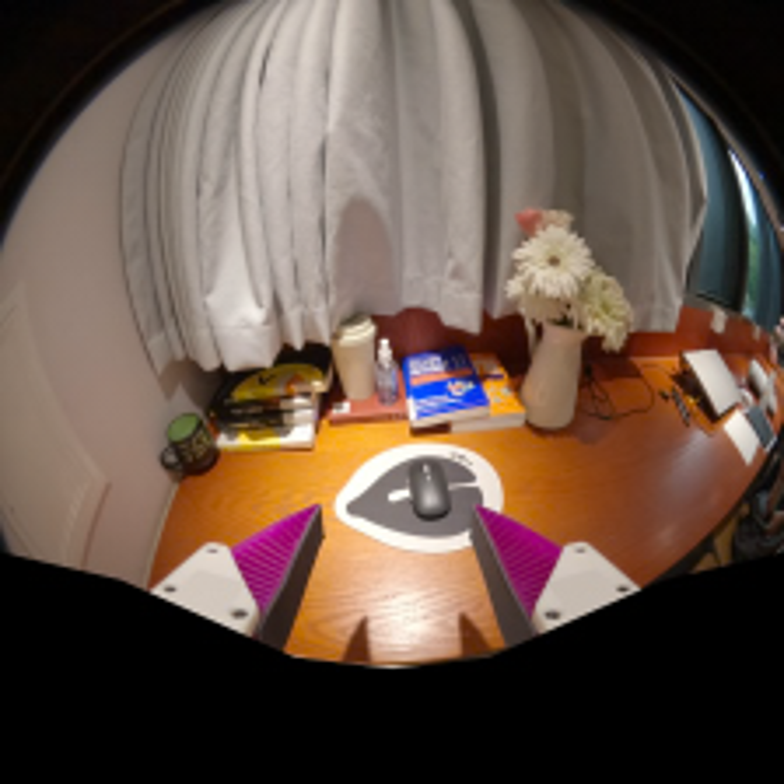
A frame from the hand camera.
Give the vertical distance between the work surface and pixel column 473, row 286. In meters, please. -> 0.263
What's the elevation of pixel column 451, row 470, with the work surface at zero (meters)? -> 0.000
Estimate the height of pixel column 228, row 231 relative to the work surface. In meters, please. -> 0.402
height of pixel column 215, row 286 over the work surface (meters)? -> 0.325
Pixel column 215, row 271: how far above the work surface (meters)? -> 0.348
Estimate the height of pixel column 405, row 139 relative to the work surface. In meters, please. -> 0.524
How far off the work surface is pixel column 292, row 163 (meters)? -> 0.480
